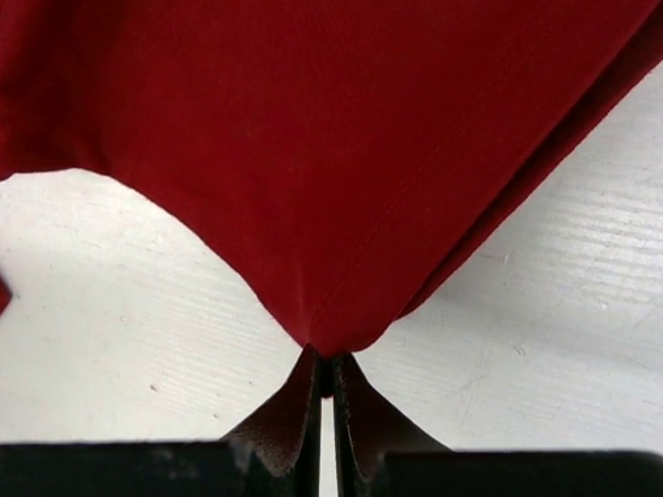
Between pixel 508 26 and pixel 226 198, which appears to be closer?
pixel 508 26

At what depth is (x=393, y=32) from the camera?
0.14 m

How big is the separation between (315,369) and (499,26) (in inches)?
3.90

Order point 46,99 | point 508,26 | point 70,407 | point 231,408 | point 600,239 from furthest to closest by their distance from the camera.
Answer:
1. point 70,407
2. point 231,408
3. point 46,99
4. point 600,239
5. point 508,26

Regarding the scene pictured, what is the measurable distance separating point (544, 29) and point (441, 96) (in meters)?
0.03

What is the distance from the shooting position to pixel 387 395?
0.650ft

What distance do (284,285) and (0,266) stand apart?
14.3 centimetres

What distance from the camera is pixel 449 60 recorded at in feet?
0.47

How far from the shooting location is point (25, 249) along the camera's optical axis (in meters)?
0.22

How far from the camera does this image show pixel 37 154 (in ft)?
0.62

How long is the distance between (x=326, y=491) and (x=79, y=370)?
12.9 cm

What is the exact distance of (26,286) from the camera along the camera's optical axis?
0.760 feet

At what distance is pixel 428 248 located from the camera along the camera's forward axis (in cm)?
15.6

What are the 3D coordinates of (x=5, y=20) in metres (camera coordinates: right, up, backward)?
(-0.101, 0.070, -0.163)

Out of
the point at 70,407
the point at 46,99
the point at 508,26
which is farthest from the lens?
the point at 70,407

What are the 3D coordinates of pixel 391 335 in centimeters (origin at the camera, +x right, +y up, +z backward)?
(2.2, -3.2, -18.8)

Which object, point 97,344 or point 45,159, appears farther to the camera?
point 97,344

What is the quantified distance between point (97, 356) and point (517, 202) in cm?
19.3

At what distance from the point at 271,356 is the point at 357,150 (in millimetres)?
94

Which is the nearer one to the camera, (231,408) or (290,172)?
(290,172)

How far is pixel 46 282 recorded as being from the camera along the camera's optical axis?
228mm

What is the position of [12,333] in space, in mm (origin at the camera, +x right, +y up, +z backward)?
(-154, -41, -246)

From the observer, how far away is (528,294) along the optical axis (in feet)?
0.56
